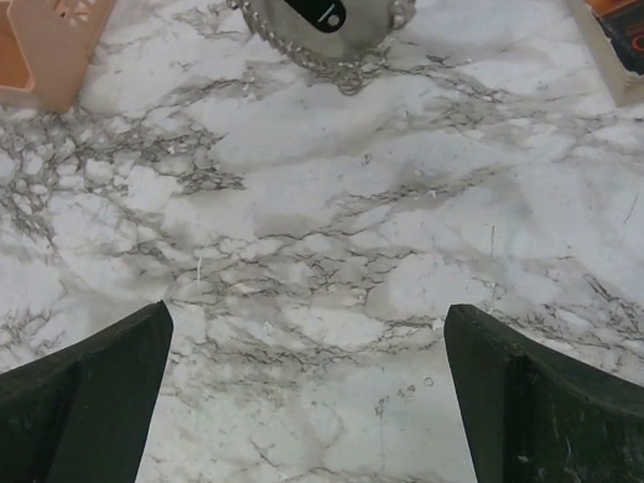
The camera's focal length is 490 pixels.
Input: Tell me whether the spot at pixel (130, 481) is closer to the camera than the spot at pixel (450, 131). Answer yes or no.
Output: yes
Input: Estimate the camera's range to the spot at pixel (83, 78). A rough figure will do.
Output: around 20 inches
Input: What is the range offset of the spot at pixel (396, 248) behind the spot at pixel (514, 455)? A rough figure will do.
Output: around 10 inches
Input: Calculate the distance from the spot at pixel (130, 481) to the spot at pixel (450, 131). A rough figure will do.
Output: around 12 inches
